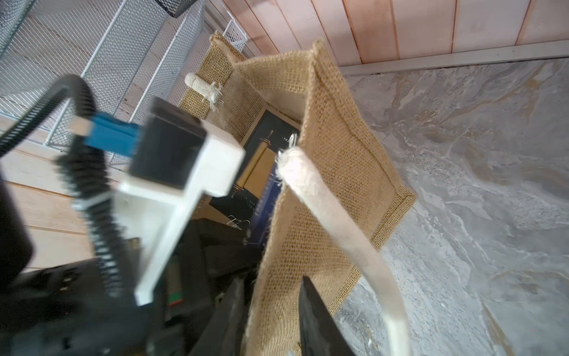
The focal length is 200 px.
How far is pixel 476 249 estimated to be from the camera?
20.6 centimetres

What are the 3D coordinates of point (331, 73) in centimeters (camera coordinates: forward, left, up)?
(8.4, -2.5, 4.0)

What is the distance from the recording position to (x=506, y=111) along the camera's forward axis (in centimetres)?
22.8

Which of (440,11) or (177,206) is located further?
(440,11)

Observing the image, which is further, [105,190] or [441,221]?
[441,221]

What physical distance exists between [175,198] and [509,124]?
0.342 m

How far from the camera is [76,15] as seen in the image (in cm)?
31.4

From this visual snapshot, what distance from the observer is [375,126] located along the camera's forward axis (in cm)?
31.8

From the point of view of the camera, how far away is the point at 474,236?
0.211m

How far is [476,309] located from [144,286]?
286 millimetres

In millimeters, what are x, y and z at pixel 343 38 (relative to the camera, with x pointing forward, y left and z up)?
(369, -131, 238)

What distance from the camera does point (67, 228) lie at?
15.19 inches

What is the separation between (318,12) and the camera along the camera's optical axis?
35.2cm

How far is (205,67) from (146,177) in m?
0.171

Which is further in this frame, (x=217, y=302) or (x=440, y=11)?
(x=440, y=11)

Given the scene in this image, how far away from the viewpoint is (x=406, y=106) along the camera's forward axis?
0.983ft

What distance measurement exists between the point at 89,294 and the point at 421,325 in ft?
0.946
